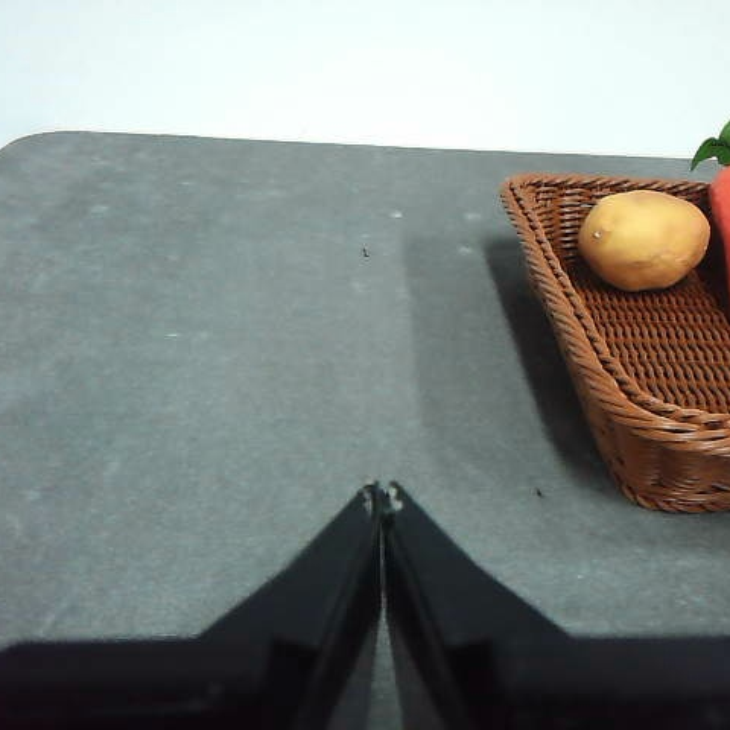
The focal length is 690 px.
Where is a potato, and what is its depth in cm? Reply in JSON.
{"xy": [642, 239], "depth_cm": 41.1}
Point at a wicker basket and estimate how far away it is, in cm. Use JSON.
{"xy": [707, 418], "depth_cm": 24.5}
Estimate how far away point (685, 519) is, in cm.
29.2
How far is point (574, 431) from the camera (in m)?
0.338
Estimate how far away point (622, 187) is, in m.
0.482
